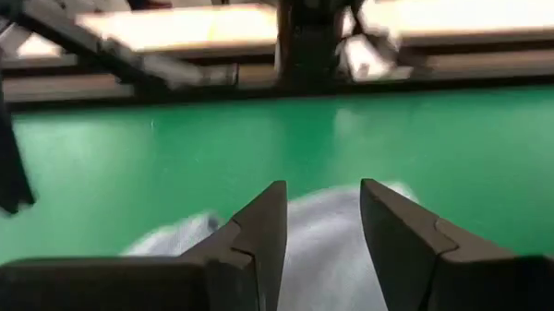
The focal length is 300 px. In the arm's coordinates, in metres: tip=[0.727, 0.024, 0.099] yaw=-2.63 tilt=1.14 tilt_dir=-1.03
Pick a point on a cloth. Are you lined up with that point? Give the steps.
Cloth: pixel (330, 281)
Spot straight below the gripper: (318, 283)
Gap right in the picture: about 0.008 m
Gap up in the picture: about 0.001 m
Picture right, in the arm's axes = (cos(yaw), sin(yaw)) = (cos(-2.63), sin(-2.63)) = (-0.872, -0.490)
Picture up, in the arm's axes = (-sin(yaw), cos(yaw)) = (0.490, -0.872)
Move = gap right * picture right + gap up * picture up = 0.008 * (-0.872, -0.490) + 0.001 * (0.490, -0.872) = (-0.006, -0.005) m
New position = tip + move = (0.727, 0.024) + (-0.006, -0.005) = (0.721, 0.019) m
Length of the move = sqrt((-0.006)^2 + (-0.005)^2) = 0.008 m
Lined up (within 0.02 m)? 0.008 < 0.02, so yes
